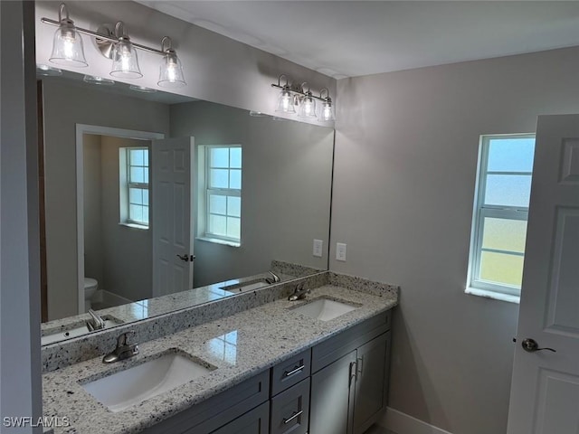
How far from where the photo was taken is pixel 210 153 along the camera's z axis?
2.14 metres

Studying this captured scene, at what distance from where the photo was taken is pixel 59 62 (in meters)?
1.43

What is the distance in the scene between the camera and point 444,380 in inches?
97.5

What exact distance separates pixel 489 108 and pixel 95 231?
2223mm

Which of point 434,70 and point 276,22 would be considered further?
point 434,70

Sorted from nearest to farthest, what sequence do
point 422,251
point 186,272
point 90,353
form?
point 90,353 → point 186,272 → point 422,251

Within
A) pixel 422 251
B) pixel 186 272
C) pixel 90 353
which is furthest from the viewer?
pixel 422 251

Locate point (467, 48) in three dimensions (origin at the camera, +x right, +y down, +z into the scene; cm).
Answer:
(97, -92, 208)

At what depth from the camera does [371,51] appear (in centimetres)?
220

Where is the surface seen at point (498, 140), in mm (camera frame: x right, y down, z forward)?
(1256, -459, 2287)

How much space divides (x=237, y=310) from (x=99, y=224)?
92 centimetres

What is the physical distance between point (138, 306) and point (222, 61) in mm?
1341

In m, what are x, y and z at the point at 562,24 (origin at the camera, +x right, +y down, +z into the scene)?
(1.24, -0.87, 1.73)

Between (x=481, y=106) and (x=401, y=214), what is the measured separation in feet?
2.68

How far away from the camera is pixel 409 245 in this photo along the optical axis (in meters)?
2.57

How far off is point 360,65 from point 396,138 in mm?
535

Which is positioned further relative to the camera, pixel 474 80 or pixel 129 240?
pixel 474 80

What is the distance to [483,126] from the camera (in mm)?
2268

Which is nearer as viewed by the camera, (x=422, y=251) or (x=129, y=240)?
(x=129, y=240)

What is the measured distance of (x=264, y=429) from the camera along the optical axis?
168cm

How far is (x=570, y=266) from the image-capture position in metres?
1.84

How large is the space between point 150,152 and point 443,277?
1.90m

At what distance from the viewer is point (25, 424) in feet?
2.38
